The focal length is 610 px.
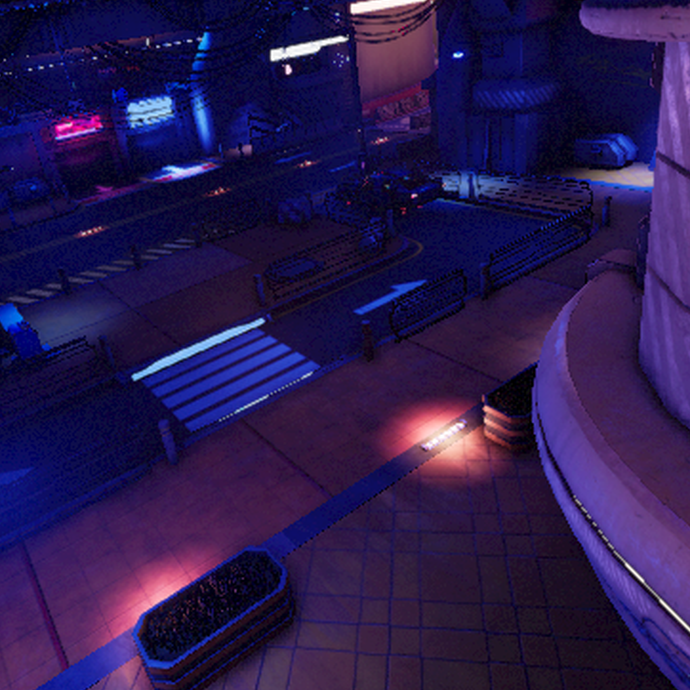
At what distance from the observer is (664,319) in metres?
5.37

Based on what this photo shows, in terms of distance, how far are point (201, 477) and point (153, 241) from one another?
17.4 meters

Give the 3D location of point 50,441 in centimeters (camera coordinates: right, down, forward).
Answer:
(-718, 230, 1439)

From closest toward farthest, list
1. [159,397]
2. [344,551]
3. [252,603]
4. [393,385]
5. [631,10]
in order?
[631,10], [252,603], [344,551], [393,385], [159,397]

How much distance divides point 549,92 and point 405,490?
22.8 meters

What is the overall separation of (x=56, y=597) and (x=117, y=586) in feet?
3.40

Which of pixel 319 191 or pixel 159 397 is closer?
pixel 159 397

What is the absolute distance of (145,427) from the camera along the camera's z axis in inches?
570

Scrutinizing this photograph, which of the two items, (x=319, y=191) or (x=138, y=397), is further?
(x=319, y=191)

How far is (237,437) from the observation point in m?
13.5

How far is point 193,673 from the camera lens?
8.41 metres

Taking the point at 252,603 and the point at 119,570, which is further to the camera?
the point at 119,570

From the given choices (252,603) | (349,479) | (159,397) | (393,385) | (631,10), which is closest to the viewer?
(631,10)

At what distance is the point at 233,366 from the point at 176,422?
2.54 metres

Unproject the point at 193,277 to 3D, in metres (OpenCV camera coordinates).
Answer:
(-5.70, -2.55, 22.04)

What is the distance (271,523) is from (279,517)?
182 millimetres

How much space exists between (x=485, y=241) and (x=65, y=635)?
702 inches

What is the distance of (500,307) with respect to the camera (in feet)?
57.1

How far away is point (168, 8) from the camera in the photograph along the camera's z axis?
19781 millimetres

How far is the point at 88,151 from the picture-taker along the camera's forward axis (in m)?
39.2

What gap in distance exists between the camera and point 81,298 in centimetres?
2154

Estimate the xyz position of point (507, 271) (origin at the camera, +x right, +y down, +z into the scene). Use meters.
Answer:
(5.06, -2.41, 19.83)

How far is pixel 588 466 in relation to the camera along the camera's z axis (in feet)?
17.2
